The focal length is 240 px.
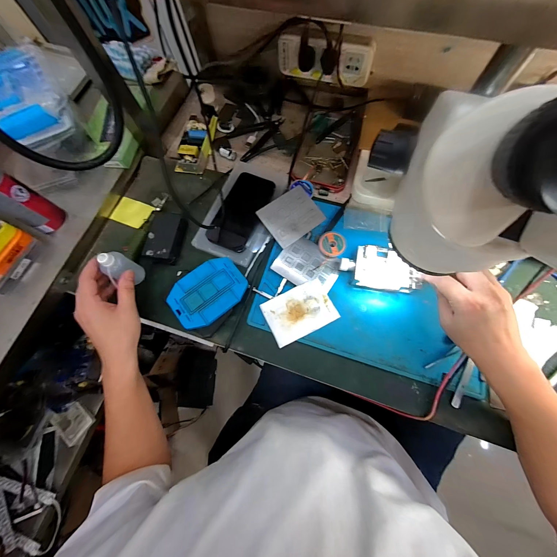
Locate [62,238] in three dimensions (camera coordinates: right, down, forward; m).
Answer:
(-0.374, -0.070, 0.420)

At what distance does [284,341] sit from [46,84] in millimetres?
566

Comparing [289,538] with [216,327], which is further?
[216,327]

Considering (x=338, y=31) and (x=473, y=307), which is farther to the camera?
(x=338, y=31)

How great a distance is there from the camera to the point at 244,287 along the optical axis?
0.387 m

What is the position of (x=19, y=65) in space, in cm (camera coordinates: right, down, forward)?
(-41.6, -34.2, 39.0)

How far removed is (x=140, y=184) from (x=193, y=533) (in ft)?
1.705

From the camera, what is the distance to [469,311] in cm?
27.4

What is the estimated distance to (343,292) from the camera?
1.271 ft

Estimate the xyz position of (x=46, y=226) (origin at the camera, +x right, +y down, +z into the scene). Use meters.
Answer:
(-0.385, -0.086, 0.402)

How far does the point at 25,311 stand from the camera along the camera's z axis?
0.373m

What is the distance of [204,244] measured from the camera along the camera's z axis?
408 millimetres

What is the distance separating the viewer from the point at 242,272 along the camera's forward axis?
1.322 ft

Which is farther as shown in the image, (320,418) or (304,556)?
(320,418)

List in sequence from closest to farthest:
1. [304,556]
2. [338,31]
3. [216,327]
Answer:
1. [304,556]
2. [216,327]
3. [338,31]

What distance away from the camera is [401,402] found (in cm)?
33.6

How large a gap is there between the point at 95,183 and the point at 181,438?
3.245 feet

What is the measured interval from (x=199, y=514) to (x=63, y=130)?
21.87 inches

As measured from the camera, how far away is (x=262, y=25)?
23.07 inches

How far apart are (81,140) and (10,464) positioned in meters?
0.704

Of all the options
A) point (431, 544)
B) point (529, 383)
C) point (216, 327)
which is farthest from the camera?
point (216, 327)

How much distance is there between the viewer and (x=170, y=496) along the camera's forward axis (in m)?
0.239

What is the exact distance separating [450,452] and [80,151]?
3.076 feet
